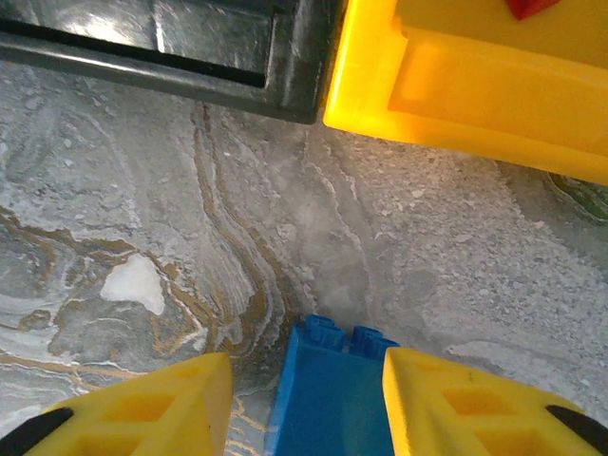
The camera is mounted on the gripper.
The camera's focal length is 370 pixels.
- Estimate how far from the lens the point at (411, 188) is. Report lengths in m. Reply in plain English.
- The point at (411, 188) has a depth from the camera of 0.133 metres.
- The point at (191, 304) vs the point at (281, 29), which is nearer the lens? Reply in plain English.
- In the depth comparison of the point at (191, 304) and the point at (281, 29), the closer one is the point at (281, 29).
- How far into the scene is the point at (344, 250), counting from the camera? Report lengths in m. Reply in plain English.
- In camera coordinates, the point at (344, 250) has a depth of 0.130 metres.
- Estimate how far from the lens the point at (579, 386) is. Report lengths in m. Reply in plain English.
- The image puts the point at (579, 386) at a depth of 0.131 metres.
